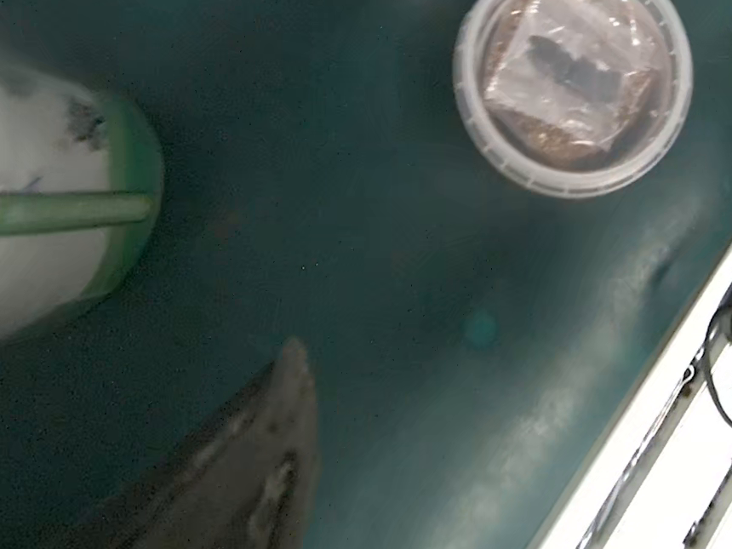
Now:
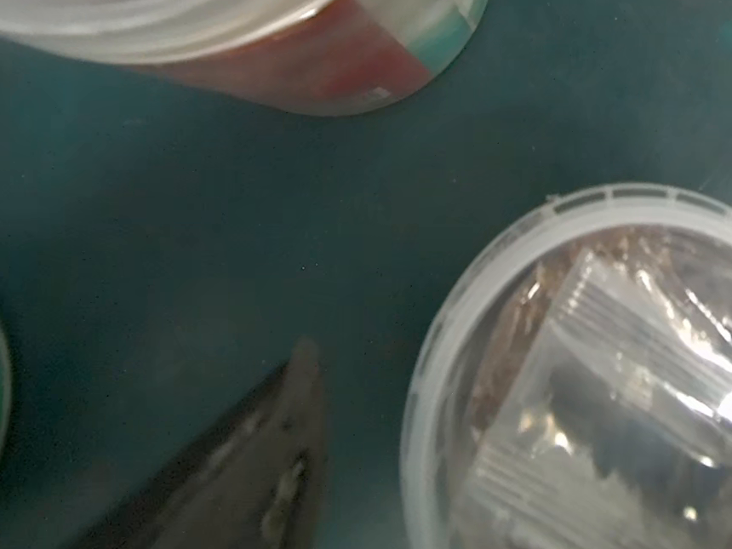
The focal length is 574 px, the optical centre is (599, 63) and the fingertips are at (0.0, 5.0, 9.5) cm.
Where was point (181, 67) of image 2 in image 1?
out of view
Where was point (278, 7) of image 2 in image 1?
out of view
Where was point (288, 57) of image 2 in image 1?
out of view
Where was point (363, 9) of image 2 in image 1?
out of view
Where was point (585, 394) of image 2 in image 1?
[547, 48]
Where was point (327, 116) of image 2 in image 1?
out of view
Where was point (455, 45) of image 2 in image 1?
out of view
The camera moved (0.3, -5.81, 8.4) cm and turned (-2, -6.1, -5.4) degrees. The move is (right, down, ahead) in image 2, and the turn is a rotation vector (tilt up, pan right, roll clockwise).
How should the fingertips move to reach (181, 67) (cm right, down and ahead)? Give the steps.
Same point in image 1: out of view, so can't triangulate
Estimated depth: about 8.4 cm
Right of the camera = (x - centre x) * depth / focal length = (181 - 599) * 8.4 / 574 = -6.1 cm
Down from the camera = (y - centre y) * depth / focal length = (67 - 63) * 8.4 / 574 = 0.1 cm
From the fingertips = (right, down, depth) - fingertips = (-6.1, 0.1, 8.4) - (0.0, 5.0, 9.5) = (-6.1, -4.9, -1.1) cm
Between the fingers? no
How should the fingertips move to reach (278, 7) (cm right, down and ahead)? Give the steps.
Same point in image 1: out of view, so can't triangulate
Estimated depth: about 7.7 cm
Right of the camera = (x - centre x) * depth / focal length = (278 - 599) * 7.7 / 574 = -4.3 cm
Down from the camera = (y - centre y) * depth / focal length = (7 - 63) * 7.7 / 574 = -0.8 cm
From the fingertips = (right, down, depth) - fingertips = (-4.3, -0.8, 7.7) - (0.0, 5.0, 9.5) = (-4.3, -5.8, -1.8) cm
Between the fingers? no
